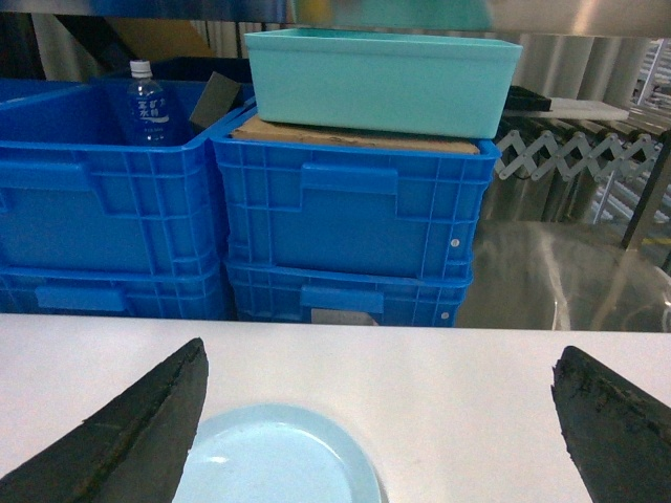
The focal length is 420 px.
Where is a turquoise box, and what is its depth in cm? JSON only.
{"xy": [383, 79], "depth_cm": 48.5}
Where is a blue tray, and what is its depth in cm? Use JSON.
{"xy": [273, 460], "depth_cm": 34.9}
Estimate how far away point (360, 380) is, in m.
0.439
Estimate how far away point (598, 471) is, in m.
0.085
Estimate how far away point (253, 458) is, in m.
0.351
